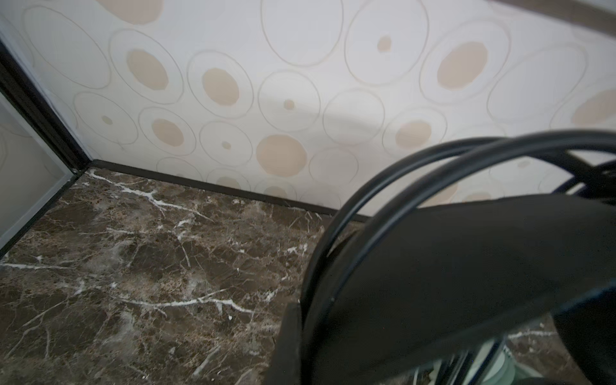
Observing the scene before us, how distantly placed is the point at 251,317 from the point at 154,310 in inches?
5.80

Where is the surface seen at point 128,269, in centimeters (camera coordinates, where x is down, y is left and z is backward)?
(11.9, 29.4, -35.6)

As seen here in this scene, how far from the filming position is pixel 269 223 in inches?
17.96

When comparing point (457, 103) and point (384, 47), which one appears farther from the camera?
point (457, 103)

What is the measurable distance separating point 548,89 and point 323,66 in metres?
0.317

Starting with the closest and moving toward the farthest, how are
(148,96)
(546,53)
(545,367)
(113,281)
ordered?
(546,53)
(113,281)
(148,96)
(545,367)

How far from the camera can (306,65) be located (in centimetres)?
31.1

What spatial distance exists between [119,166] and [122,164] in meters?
0.017

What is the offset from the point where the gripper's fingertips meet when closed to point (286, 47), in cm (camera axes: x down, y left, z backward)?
(-23.7, 2.4, -20.1)

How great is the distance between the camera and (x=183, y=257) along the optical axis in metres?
0.385

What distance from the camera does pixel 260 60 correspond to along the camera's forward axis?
310mm

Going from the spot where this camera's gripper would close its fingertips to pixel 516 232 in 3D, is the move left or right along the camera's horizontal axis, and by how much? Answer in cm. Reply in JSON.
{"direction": "right", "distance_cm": 6.9}

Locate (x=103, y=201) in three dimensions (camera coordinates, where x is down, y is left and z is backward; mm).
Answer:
(17, 387, -413)

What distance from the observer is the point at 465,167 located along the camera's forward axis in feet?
0.200

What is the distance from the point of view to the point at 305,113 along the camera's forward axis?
367mm

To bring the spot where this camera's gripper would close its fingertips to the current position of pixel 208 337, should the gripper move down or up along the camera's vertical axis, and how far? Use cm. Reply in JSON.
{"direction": "down", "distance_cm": 15.4}

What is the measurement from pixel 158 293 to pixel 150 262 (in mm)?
55

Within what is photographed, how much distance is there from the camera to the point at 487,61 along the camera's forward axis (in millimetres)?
285

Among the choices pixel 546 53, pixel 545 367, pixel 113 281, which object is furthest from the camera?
pixel 545 367

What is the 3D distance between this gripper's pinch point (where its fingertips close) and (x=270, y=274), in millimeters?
322

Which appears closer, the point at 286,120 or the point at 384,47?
the point at 384,47

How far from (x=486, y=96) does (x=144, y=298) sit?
1.955 feet

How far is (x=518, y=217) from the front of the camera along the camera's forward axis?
0.242 feet

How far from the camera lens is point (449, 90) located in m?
0.317

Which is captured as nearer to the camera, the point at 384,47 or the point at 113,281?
the point at 384,47

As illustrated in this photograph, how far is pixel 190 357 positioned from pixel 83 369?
12.9 cm

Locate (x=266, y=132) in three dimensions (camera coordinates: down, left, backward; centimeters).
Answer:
(-10.5, 7.3, -40.3)
